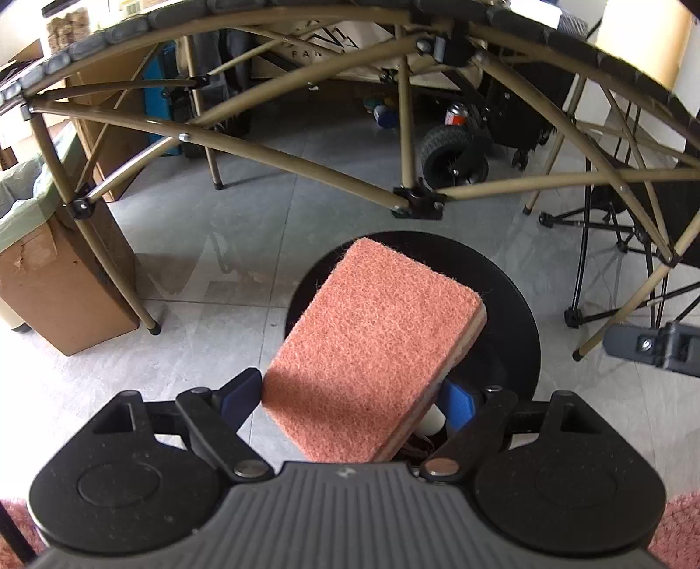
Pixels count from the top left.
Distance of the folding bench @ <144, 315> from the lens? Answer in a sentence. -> Seen from the camera, the folding bench @ <144, 315> lies at a depth of 19.3 inches.
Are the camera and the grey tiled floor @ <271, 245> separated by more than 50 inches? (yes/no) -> no
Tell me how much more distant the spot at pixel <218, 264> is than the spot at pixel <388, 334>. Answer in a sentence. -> The offset in depth of the spot at pixel <218, 264> relative to the spot at pixel <388, 334> is 20.1 inches.
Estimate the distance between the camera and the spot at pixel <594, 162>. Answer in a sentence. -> Seen from the camera, the spot at pixel <594, 162> lies at a depth of 8.3 inches.
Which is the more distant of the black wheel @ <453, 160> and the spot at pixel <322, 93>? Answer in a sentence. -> Checking the black wheel @ <453, 160> against the spot at pixel <322, 93>, the farther from the camera turns out to be the spot at pixel <322, 93>.
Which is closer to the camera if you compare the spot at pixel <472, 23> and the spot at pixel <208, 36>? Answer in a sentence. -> From the camera's viewpoint, the closer of the spot at pixel <472, 23> and the spot at pixel <208, 36> is the spot at pixel <472, 23>.
